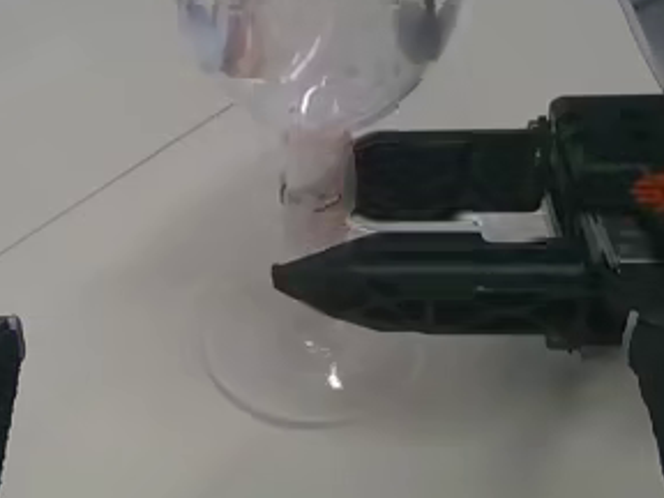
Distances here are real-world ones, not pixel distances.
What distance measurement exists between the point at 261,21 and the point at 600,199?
0.096m

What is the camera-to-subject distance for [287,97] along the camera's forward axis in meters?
0.194

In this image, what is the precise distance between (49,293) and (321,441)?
0.111 m

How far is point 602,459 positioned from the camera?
0.247 metres

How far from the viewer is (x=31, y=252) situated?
0.318 m

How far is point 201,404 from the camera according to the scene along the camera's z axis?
262 mm

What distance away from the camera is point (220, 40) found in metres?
0.189

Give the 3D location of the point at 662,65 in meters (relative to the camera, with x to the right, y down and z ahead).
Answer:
(0.068, -0.038, 0.196)

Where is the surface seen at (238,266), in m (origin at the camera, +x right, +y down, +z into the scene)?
(-0.032, 0.006, 0.314)

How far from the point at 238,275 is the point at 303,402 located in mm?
63

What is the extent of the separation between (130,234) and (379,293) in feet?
0.441

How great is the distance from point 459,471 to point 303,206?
8.2cm

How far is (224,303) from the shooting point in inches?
11.72

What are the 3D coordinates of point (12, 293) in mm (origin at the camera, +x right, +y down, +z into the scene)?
(-108, 15, 300)

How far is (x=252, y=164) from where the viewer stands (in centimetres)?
36.7

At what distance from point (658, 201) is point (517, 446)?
76mm

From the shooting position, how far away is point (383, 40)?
0.610 ft

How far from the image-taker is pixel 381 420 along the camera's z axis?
25.8 centimetres
